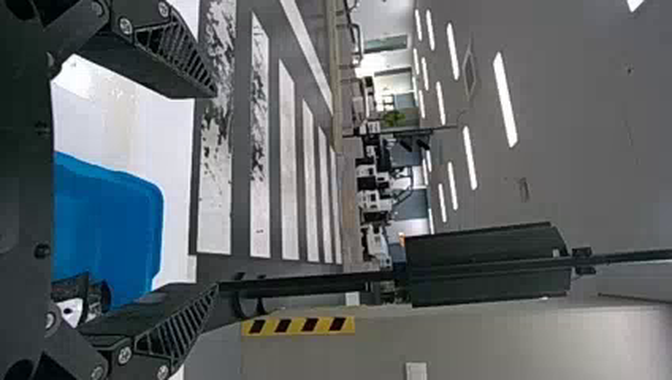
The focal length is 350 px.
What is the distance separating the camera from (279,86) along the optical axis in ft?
12.559

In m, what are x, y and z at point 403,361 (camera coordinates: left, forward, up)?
(-0.392, 2.169, -1.101)

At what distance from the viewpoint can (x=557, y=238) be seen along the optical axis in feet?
5.155

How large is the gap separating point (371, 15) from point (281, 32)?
6.574 metres

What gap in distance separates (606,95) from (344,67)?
6548mm

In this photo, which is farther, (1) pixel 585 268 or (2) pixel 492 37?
(2) pixel 492 37

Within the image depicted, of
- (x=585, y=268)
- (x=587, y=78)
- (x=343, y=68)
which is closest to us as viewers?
(x=585, y=268)

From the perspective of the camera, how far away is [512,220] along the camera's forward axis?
478.8cm

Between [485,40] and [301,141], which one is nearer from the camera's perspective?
[301,141]

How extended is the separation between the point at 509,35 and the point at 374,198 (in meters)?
6.332

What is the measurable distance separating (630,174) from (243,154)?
108.70 inches

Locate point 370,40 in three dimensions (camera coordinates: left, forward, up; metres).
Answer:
(-0.852, 10.201, 4.409)

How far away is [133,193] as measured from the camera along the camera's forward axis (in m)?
0.450

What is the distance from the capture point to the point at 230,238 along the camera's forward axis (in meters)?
2.399

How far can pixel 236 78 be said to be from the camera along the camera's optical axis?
9.016 ft

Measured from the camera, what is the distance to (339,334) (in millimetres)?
2274

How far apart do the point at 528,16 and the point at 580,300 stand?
2922 millimetres

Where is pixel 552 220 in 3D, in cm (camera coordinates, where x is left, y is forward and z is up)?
(-219.9, 356.5, -34.0)

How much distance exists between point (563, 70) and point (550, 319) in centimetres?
219.4

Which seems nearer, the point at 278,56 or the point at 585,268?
the point at 585,268

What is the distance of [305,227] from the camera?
14.213 feet

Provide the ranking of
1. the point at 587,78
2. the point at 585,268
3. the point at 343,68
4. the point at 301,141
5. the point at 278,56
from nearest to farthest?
the point at 585,268
the point at 587,78
the point at 278,56
the point at 301,141
the point at 343,68

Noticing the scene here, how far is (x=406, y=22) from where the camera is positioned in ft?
32.182
